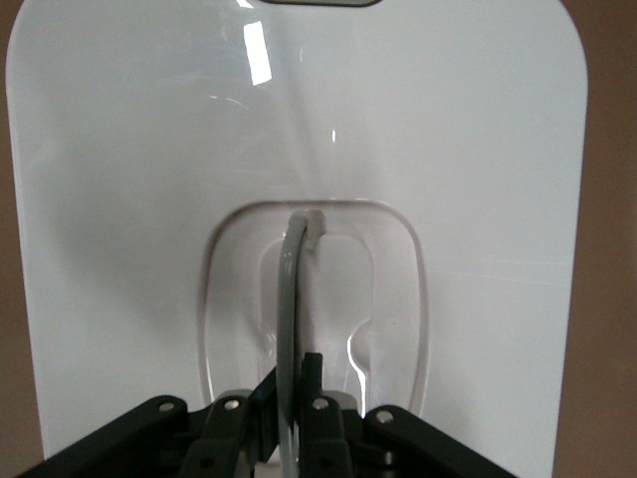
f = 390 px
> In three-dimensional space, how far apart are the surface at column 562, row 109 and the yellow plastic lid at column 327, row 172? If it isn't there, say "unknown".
unknown
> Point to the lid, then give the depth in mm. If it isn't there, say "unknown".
column 300, row 138, 154 mm
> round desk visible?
No.
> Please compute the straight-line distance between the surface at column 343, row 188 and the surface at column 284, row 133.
33 mm.
